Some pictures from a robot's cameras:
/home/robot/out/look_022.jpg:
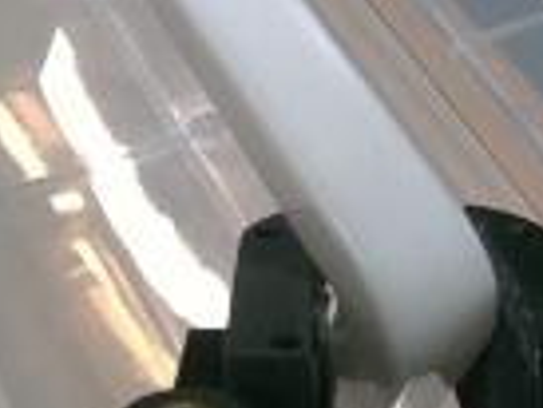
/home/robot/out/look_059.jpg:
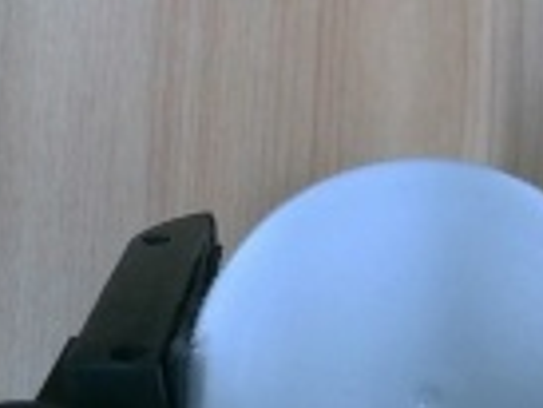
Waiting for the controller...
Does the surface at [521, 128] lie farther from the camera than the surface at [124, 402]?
Yes
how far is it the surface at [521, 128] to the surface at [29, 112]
0.084 m
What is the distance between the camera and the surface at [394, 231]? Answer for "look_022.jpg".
0.095 m
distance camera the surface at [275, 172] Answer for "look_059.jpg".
0.147 m
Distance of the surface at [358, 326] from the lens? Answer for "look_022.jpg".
0.095 m
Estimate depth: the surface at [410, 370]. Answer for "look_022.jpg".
0.091 m
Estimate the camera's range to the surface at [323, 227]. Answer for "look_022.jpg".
0.096 m
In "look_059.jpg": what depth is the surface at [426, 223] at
0.079 m
